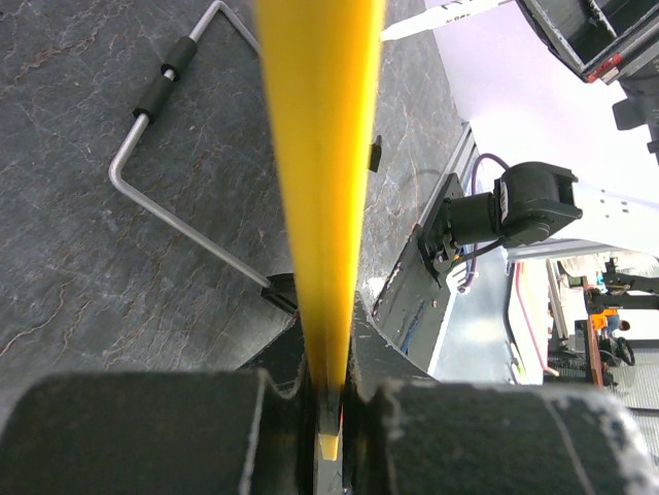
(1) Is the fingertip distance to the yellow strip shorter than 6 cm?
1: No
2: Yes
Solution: 1
